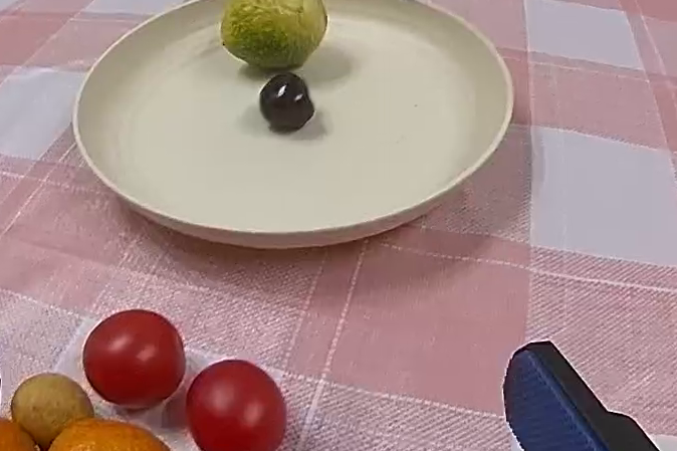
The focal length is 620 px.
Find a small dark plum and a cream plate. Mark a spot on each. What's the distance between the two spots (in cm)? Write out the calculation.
Small dark plum: at (286, 99), depth ≈ 28.1 cm
Cream plate: at (358, 162), depth ≈ 27.1 cm
Offset across the image ≈ 4.2 cm
Depth offset = 28.1 - 27.1 = 1.0 cm
Distance = sqrt(offset across the image^2 + depth offset^2) = sqrt(4.2^2 + 1.0^2) = 4.3 cm
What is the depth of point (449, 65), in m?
0.313
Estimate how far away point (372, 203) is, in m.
0.248
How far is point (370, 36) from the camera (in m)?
0.347
